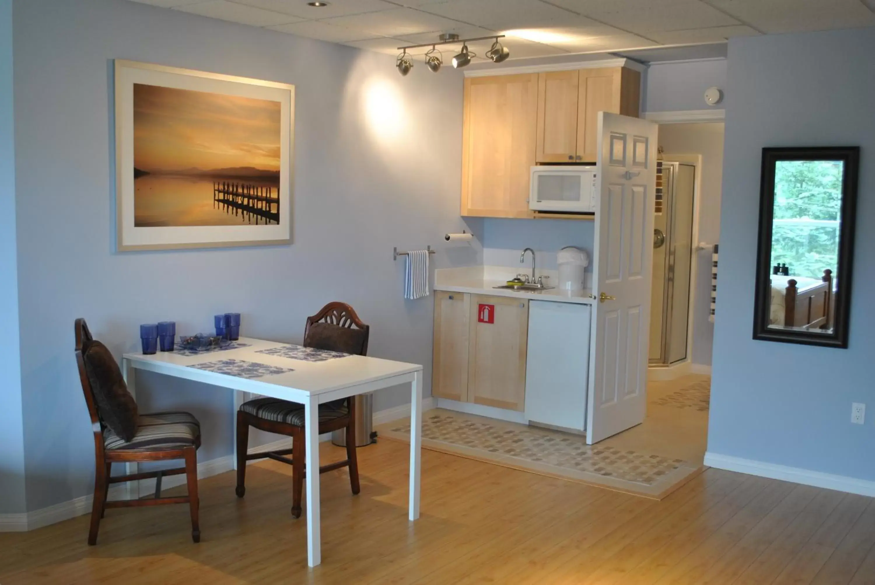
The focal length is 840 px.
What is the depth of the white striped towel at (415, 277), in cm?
569.5
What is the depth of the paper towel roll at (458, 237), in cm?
604.7
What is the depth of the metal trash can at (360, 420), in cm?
510.5
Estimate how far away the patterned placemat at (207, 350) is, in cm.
408.6
